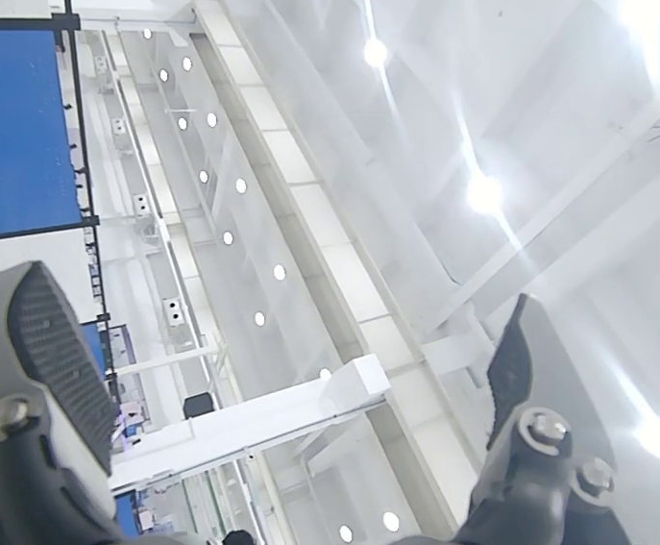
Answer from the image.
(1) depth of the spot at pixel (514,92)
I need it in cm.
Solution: 611.0
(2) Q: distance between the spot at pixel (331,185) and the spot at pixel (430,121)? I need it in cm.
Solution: 267.9
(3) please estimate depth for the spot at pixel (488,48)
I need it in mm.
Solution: 6255
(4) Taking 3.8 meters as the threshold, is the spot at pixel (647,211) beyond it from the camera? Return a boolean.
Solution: true
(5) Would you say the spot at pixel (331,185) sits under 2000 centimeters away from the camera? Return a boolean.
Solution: true
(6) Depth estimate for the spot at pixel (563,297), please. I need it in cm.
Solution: 601.5
